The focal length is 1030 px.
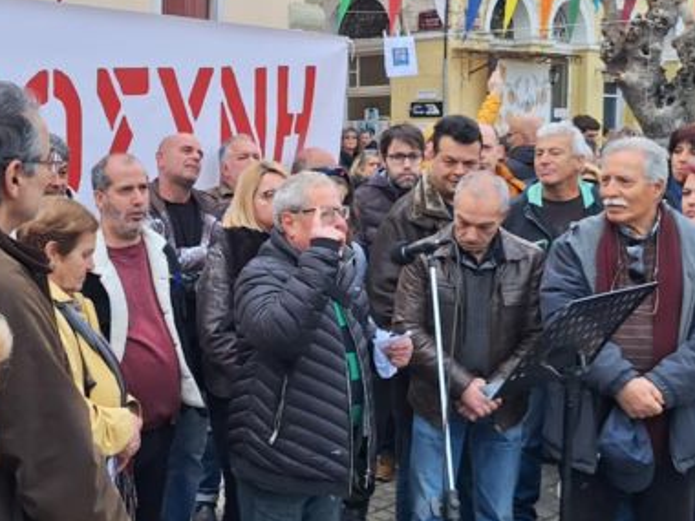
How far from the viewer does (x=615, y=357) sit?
3.68 m

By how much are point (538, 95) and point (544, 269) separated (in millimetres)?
14047

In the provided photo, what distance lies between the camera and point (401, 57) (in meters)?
9.44

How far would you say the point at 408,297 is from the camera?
3911 mm

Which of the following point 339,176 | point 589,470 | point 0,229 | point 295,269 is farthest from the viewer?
point 339,176

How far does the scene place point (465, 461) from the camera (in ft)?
13.3

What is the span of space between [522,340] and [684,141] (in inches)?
68.8

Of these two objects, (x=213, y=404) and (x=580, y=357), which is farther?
(x=213, y=404)

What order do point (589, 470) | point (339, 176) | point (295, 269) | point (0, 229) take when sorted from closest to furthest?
point (0, 229) → point (295, 269) → point (589, 470) → point (339, 176)

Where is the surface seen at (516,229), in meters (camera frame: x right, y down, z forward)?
(0.79, -0.16, 5.11)

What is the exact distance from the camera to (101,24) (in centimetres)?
485

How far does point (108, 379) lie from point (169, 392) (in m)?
1.01

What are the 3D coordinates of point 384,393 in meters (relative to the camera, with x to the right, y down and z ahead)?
(0.17, 0.67, 5.36)

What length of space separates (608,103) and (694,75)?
821cm

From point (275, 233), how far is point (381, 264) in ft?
4.94

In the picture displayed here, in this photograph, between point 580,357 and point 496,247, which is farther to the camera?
point 496,247

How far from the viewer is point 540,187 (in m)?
5.28

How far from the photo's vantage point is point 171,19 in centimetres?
521

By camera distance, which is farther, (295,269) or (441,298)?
(441,298)

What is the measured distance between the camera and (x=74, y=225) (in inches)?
122

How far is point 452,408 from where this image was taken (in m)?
3.77

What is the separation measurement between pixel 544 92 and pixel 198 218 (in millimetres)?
13412

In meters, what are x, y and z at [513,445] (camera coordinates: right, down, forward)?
(0.58, 0.66, 3.90)
